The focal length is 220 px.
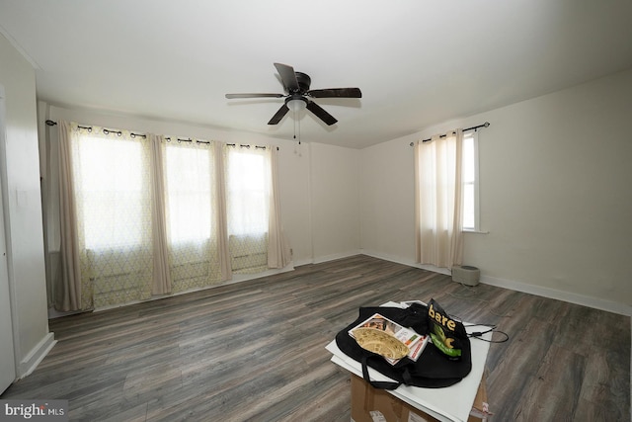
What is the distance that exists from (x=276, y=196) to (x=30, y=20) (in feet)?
9.96

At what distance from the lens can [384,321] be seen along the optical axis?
1188 mm

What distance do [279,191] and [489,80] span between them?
337 cm

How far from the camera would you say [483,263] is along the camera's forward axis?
11.1 feet

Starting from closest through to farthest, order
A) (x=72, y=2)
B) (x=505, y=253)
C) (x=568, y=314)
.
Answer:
(x=72, y=2)
(x=568, y=314)
(x=505, y=253)

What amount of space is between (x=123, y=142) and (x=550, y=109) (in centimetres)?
554

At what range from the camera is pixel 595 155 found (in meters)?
2.46

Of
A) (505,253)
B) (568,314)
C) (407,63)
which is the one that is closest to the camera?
(407,63)

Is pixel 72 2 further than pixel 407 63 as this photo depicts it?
No

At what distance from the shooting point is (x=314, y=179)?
470cm

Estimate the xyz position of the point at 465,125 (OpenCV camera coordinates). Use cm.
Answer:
(238, -136, 344)

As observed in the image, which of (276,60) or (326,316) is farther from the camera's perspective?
(326,316)

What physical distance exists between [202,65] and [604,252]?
4.68m

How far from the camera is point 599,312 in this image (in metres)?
2.39

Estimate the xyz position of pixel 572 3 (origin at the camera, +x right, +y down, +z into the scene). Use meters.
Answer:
(1.69, -1.37, 1.42)

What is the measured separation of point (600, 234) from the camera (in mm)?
2469

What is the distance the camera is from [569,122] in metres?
2.60

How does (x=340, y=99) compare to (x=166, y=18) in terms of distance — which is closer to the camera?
(x=166, y=18)

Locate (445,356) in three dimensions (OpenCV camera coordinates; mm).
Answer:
(573, 641, 955)

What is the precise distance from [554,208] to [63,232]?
19.8 feet

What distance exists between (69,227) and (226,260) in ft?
6.18

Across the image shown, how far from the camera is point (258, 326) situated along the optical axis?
7.74 feet

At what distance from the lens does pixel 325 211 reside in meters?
4.89
